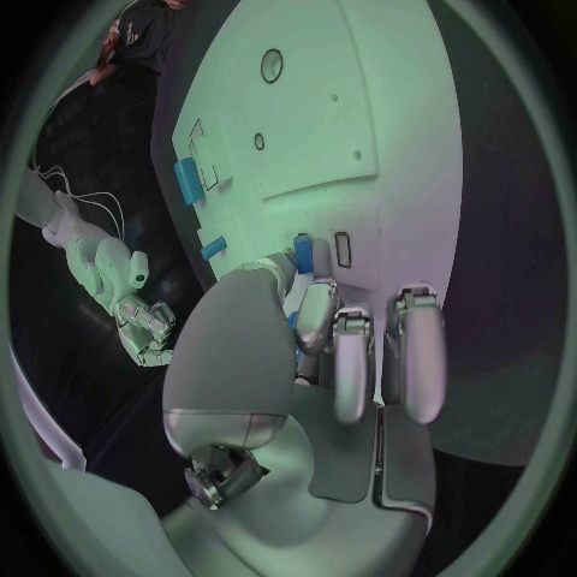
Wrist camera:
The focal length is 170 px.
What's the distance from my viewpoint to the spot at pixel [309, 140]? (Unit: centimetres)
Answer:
about 9.3 centimetres
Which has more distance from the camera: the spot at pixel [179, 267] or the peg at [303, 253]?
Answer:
the spot at pixel [179, 267]
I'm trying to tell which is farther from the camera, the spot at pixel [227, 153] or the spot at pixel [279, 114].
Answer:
the spot at pixel [227, 153]
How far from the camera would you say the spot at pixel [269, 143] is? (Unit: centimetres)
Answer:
about 11.3 centimetres
